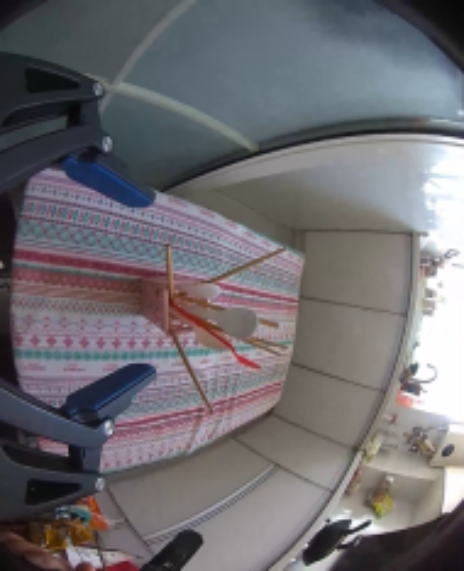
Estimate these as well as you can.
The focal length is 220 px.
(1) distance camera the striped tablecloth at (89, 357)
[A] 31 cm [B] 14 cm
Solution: A
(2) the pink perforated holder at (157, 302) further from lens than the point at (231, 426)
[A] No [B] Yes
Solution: A
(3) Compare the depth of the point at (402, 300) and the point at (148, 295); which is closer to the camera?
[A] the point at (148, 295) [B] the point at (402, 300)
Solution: A
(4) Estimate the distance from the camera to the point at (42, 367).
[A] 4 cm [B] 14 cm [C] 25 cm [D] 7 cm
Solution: C
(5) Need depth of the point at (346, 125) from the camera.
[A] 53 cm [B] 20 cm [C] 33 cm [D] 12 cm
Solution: B
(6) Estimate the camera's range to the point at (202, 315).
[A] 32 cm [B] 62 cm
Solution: A
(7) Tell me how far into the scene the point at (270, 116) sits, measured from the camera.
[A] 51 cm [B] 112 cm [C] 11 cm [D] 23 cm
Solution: D
